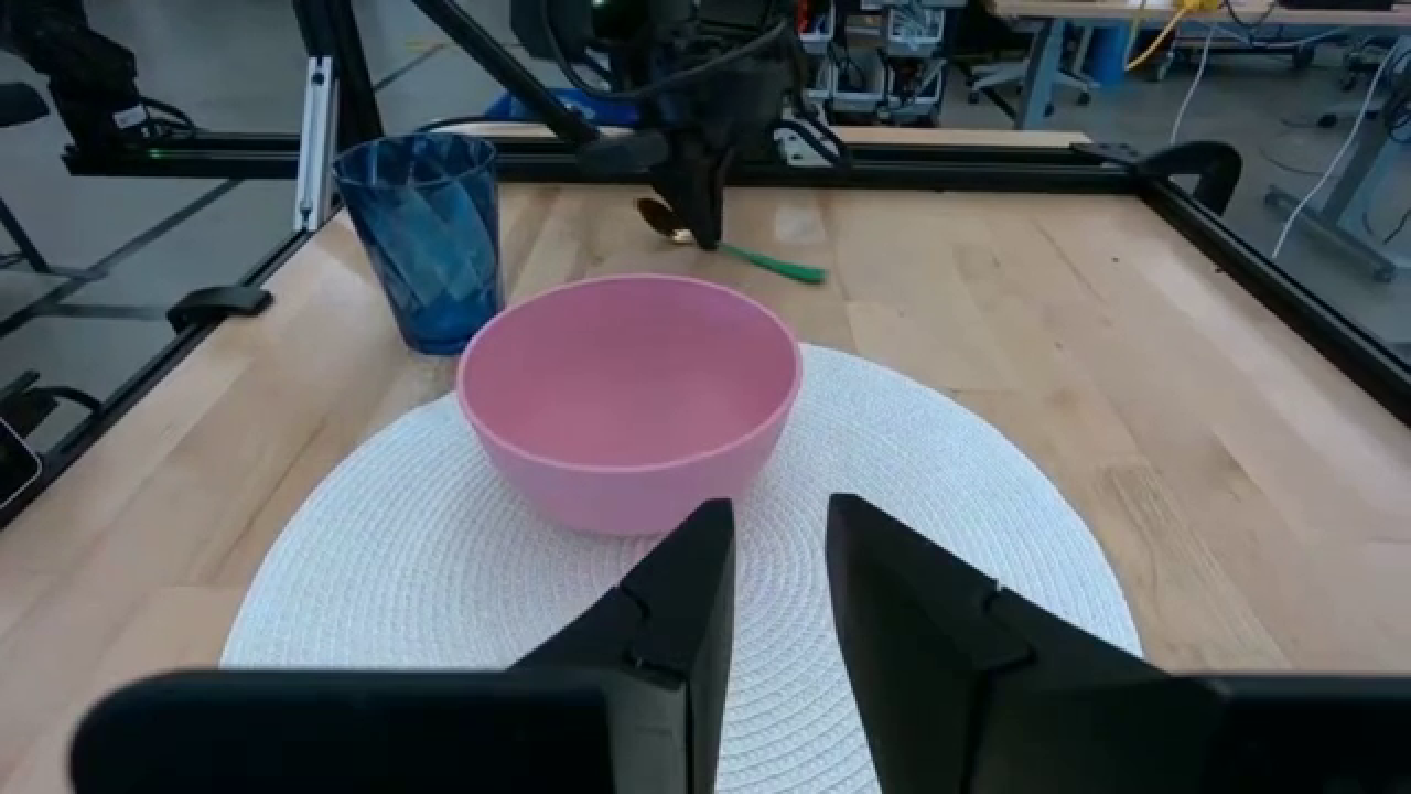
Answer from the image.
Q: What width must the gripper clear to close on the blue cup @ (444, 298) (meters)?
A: 0.071
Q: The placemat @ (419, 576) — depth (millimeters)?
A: 305
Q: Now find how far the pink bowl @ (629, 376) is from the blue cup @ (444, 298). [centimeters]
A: 12.7
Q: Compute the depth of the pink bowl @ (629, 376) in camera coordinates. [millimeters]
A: 387
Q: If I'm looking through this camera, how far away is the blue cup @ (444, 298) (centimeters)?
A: 42.1
